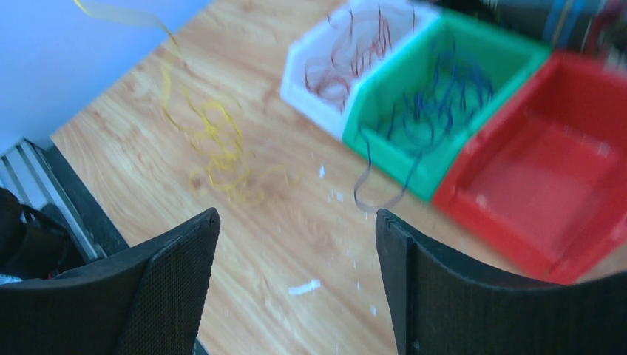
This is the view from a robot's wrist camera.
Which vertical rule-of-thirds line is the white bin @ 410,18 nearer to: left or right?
right
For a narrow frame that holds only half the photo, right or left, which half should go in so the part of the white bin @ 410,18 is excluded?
left
